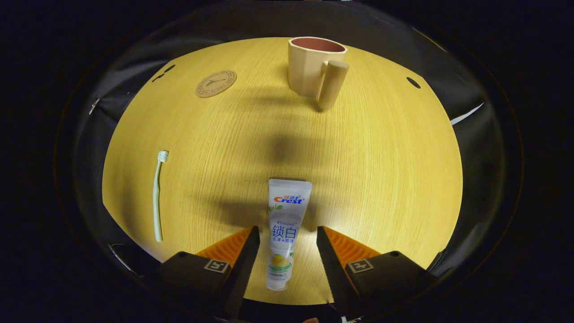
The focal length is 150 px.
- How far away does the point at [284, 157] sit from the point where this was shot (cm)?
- Estimated at 18.1 cm.
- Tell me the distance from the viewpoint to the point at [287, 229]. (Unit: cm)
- 14.0 cm or so.
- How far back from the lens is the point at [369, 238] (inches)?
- Estimated at 5.9 in.
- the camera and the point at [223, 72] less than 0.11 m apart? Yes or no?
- No
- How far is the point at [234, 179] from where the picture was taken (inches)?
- Around 6.9 in.
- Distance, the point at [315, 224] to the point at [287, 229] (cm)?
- Roughly 3.9 cm in a straight line.
